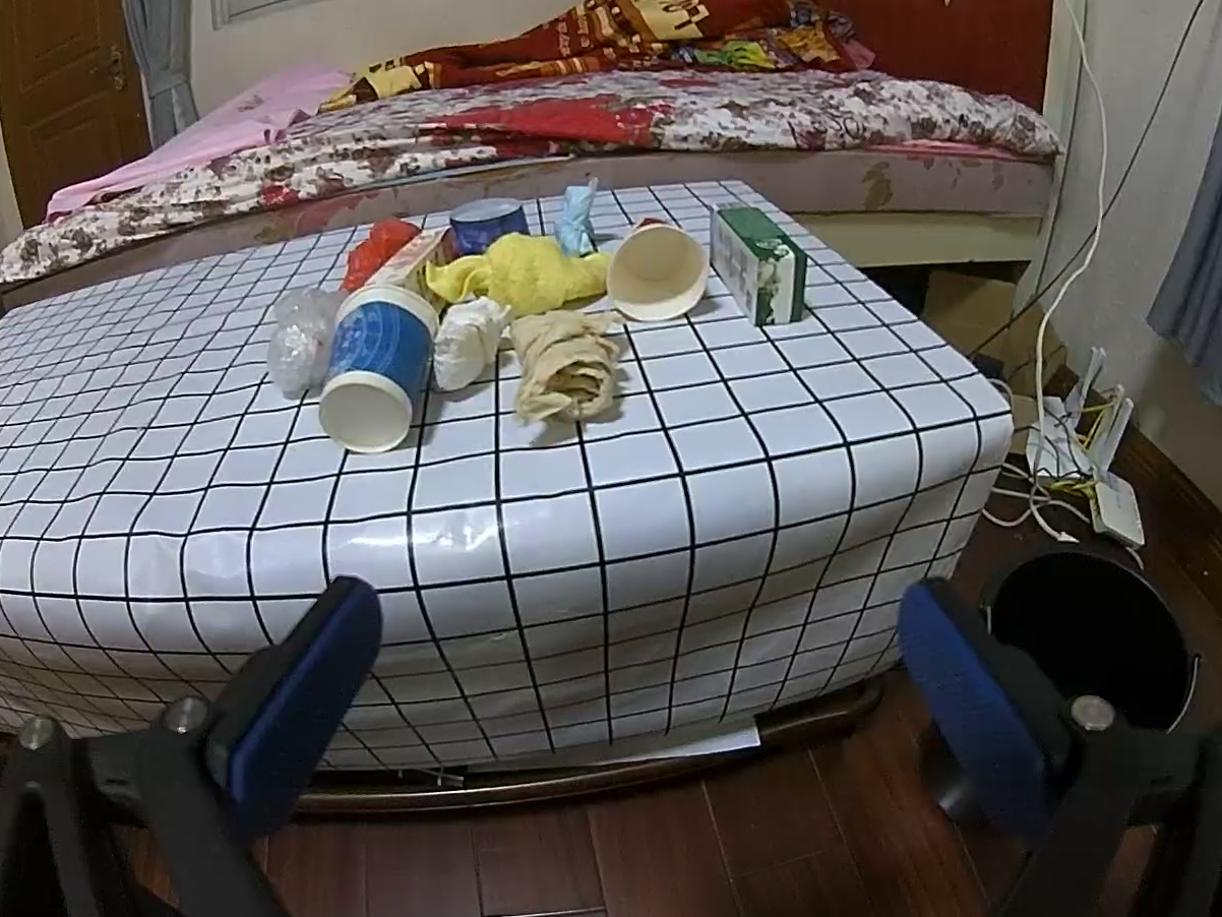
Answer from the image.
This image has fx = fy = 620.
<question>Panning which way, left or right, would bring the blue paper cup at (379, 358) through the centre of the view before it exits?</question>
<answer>Left.</answer>
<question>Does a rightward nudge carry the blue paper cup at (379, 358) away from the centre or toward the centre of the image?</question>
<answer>Toward the centre.</answer>
